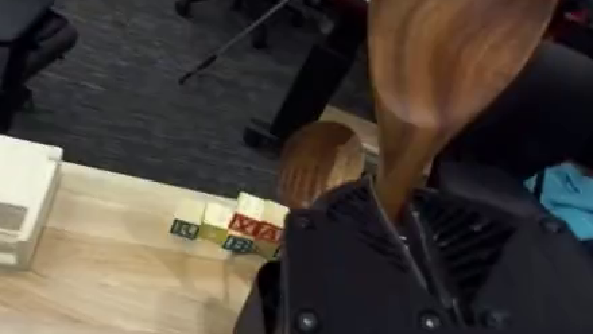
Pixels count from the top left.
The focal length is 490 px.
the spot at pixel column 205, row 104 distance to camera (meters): 1.99
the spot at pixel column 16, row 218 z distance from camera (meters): 0.43
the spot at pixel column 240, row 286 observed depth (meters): 0.53
